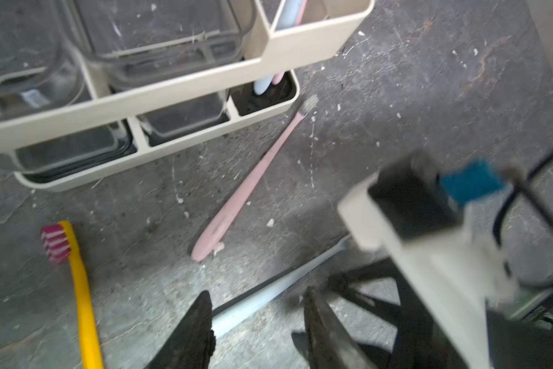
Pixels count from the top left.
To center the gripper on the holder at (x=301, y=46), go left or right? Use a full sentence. In the photo, the holder is found to the right of the gripper.
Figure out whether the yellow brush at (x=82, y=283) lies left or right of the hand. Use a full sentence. Relative to the gripper, the yellow brush at (x=82, y=283) is on the left.
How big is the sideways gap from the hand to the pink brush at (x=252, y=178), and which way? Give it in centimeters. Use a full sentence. In the left-right direction, the pink brush at (x=252, y=178) is displaced from the claw by 0.6 cm left.
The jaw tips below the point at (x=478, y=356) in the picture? No.
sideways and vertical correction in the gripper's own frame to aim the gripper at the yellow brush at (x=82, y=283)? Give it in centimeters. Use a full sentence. Aligning the claw with the yellow brush at (x=82, y=283) in the gripper's own frame takes 12.8 cm left and 4.3 cm down.
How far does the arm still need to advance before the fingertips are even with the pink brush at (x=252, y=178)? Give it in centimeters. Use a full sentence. Along the tool axis, the pink brush at (x=252, y=178) sits beyond the tool tip by 12.0 cm.
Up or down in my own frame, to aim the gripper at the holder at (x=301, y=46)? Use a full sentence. In gripper coordinates, pointing straight at the holder at (x=301, y=46) requires the gripper to move up.
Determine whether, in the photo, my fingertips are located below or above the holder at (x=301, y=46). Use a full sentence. In the photo, the fingertips are below the holder at (x=301, y=46).
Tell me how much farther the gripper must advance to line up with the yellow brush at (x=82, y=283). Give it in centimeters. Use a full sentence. Ignoring sideways offset, the yellow brush at (x=82, y=283) is ahead of the fingertips along the gripper's axis by 4.5 cm.
